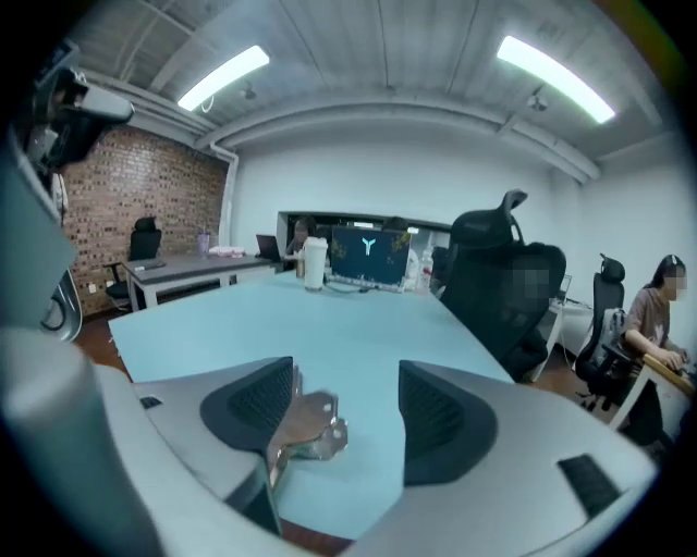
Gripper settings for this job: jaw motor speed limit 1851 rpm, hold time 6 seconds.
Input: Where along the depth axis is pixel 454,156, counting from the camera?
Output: 1.5m
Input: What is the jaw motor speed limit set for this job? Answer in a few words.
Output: 1851 rpm
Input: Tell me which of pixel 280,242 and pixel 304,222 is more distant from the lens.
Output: Pixel 280,242
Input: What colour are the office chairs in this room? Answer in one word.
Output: Black
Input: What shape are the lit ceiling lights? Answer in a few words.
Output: Long, narrow strips
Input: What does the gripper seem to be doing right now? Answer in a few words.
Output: Handling a small metal object
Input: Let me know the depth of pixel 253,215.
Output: 2.2m
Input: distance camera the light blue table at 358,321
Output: 0.4m
